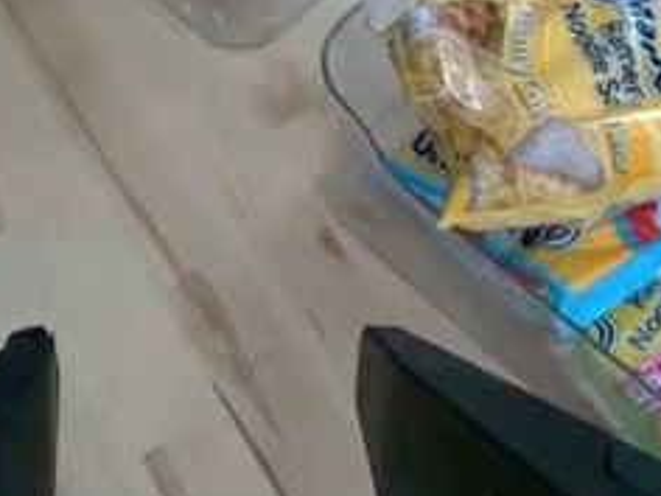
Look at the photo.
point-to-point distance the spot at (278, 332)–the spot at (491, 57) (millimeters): 150
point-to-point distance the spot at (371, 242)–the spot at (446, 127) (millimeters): 91
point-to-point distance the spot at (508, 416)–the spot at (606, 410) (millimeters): 322
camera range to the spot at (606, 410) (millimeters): 394
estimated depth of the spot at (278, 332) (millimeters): 424
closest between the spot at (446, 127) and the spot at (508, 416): spot at (508, 416)
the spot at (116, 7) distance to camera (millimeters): 487
